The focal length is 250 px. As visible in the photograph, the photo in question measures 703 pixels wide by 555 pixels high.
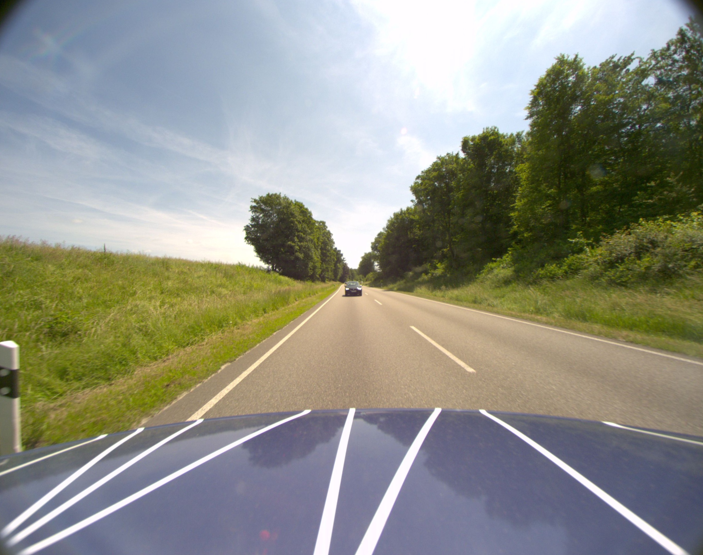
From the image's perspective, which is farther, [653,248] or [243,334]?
[653,248]

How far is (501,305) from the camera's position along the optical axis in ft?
45.7

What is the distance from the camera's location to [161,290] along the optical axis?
1169cm

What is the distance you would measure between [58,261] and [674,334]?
2032cm

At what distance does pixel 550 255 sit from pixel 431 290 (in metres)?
10.7

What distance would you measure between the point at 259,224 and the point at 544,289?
3873cm

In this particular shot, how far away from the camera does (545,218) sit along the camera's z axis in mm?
24756

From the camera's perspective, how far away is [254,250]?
4143 cm

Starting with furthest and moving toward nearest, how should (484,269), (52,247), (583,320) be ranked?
(484,269) → (52,247) → (583,320)

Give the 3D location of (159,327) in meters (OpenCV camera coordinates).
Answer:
(-4.98, 1.31, 6.58)

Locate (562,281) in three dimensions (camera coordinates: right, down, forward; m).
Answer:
(12.07, 0.24, 14.42)

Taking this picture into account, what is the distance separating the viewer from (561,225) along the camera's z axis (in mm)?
29651

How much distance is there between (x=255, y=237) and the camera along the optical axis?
4209 centimetres

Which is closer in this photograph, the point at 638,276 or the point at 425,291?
the point at 638,276

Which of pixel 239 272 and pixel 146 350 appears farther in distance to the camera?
pixel 239 272

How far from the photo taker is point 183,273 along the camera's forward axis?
17.4m

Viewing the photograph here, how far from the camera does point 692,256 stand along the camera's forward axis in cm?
977

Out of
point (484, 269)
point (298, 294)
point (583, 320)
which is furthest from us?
point (484, 269)

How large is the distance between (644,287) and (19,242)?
24.1m

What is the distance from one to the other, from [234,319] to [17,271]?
6329mm

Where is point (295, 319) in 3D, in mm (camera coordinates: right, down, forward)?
(-2369, 1818, 10820)

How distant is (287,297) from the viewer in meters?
17.0

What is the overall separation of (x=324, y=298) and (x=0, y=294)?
17.9 m
